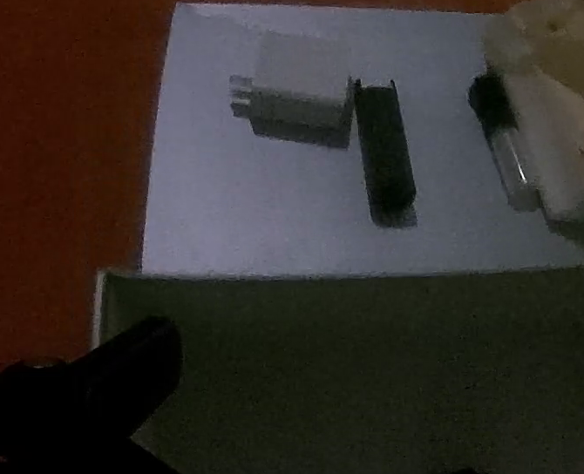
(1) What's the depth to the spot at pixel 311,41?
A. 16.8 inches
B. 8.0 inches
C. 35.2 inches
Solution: A. 16.8 inches
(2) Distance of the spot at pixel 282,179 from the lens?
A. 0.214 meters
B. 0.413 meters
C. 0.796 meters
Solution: B. 0.413 meters
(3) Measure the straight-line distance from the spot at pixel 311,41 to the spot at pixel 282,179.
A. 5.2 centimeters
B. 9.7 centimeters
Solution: B. 9.7 centimeters
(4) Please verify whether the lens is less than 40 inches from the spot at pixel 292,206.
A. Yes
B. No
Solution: A. Yes
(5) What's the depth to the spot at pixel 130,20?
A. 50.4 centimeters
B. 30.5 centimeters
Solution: A. 50.4 centimeters
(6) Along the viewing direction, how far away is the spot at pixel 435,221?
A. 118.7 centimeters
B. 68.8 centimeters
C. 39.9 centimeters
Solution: C. 39.9 centimeters
